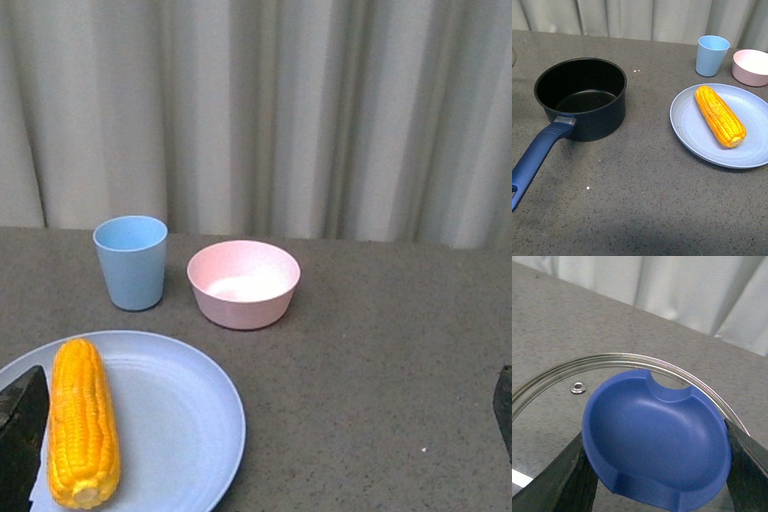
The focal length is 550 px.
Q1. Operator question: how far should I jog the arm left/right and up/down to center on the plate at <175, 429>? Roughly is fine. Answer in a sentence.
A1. The lateral and vertical move bringing the gripper in line with the plate at <175, 429> is 42 millimeters left and 271 millimeters down.

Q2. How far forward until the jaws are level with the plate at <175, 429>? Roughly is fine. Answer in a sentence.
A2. Only counting the approach direction, the plate at <175, 429> is forward of the fingertip plane by 235 millimeters.

